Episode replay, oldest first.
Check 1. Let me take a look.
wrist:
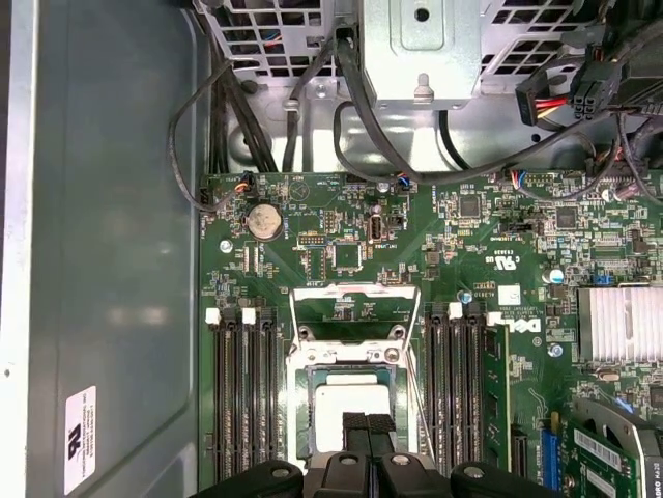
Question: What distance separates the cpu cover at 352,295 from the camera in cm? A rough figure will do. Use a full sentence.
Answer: The range from the camera to the cpu cover at 352,295 is 25 centimeters.

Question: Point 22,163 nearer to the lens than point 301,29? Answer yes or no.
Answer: Yes.

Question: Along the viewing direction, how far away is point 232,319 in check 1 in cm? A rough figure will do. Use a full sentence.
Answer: Seen from the camera, point 232,319 in check 1 lies at a depth of 23 centimeters.

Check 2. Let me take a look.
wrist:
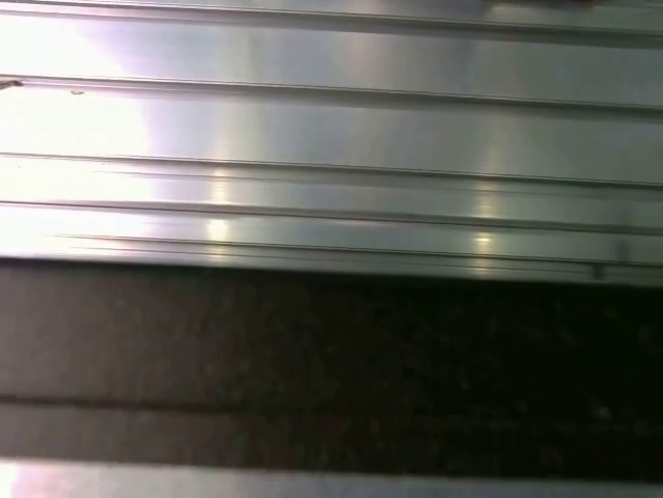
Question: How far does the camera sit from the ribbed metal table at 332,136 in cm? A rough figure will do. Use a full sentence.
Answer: The picture puts the ribbed metal table at 332,136 at a depth of 21 centimeters.

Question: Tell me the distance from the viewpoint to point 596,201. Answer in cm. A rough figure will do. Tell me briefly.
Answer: Measured from the camera, point 596,201 is 22 centimeters away.

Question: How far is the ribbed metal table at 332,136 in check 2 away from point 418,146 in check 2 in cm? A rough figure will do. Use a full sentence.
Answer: Measured point to point, the ribbed metal table at 332,136 in check 2 and point 418,146 in check 2 are 4 centimeters apart.

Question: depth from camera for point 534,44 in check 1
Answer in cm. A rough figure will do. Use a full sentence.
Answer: The estimated depth of point 534,44 in check 1 from the camera is 22 centimeters.

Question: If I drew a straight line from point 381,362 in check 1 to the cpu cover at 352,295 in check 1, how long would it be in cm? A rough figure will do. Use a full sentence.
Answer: A string stretched from point 381,362 in check 1 to the cpu cover at 352,295 in check 1 would measure 4 centimeters.

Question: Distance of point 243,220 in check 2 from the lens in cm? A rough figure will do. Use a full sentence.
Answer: The camera sees point 243,220 in check 2 at a depth of 22 centimeters.

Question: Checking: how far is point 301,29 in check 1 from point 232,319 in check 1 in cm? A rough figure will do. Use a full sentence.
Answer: The distance of point 301,29 in check 1 from point 232,319 in check 1 is about 16 centimeters.

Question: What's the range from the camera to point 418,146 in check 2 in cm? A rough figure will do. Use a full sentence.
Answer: Relative to the camera, point 418,146 in check 2 sits at a depth of 21 centimeters.

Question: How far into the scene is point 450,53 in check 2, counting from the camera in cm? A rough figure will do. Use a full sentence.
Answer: The distance between the lens and point 450,53 in check 2 is 21 centimeters.

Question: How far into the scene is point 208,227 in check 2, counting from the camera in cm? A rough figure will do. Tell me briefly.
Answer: The depth at point 208,227 in check 2 is 22 centimeters.

